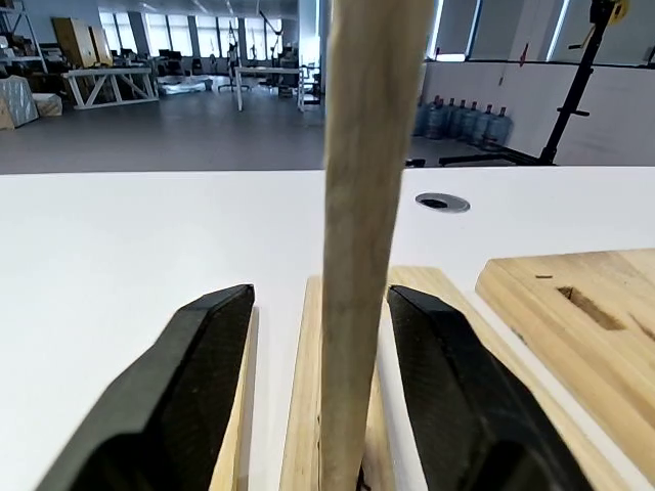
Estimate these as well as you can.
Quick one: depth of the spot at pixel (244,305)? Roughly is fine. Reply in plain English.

In this image, the depth of the spot at pixel (244,305) is roughly 92 mm.

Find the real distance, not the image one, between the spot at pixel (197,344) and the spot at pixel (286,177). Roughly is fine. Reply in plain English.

The vector from the spot at pixel (197,344) to the spot at pixel (286,177) has a length of 372 mm.

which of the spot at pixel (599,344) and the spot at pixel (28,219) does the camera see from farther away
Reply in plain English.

Looking at the spot at pixel (599,344) and the spot at pixel (28,219), the one further back is the spot at pixel (28,219).

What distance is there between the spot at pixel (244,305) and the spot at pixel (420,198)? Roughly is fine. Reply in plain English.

The segment joining the spot at pixel (244,305) and the spot at pixel (420,198) has a length of 315 mm.

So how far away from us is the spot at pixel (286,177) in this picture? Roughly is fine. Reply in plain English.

Along the camera's viewing axis, the spot at pixel (286,177) is 411 mm out.

